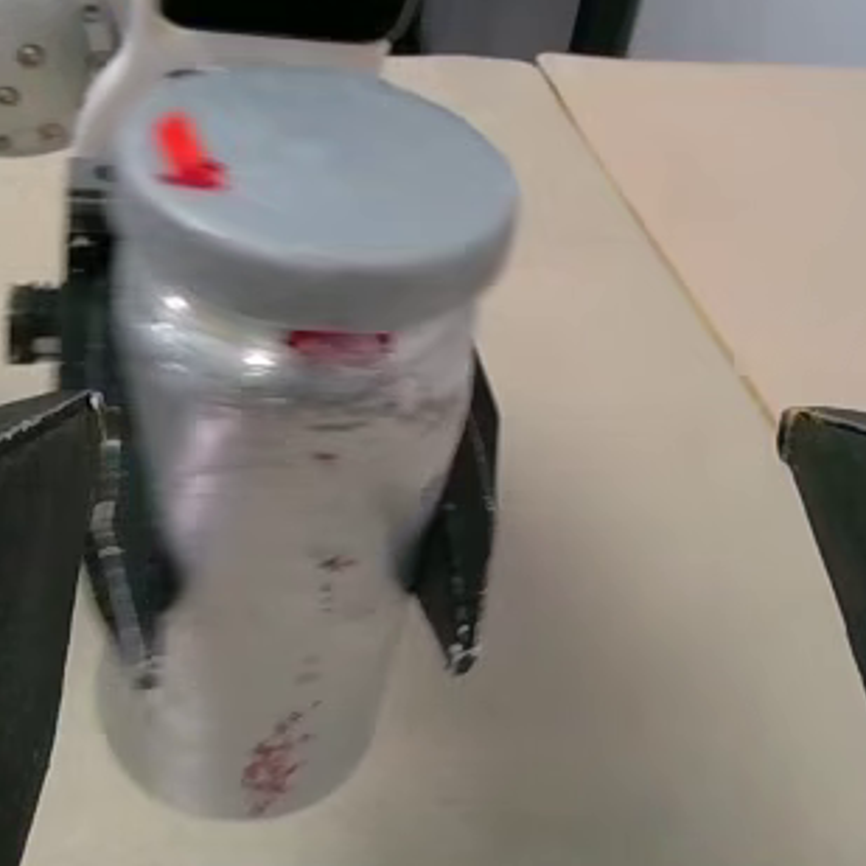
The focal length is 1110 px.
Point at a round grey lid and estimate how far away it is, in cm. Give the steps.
Pixel: (304, 197)
Opposite edges: (116, 189), (514, 209)
Size in the image = √((514 - 116)² + (209 - 189)²) = 399 px
Actual size ≈ 4.6 cm
Distance from the camera = focal length × actual size / size in the image = 1110 × 4.6 / 399 = 12.8 cm
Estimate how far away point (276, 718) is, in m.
0.168
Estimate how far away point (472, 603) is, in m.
0.161
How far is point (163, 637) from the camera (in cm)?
15.7
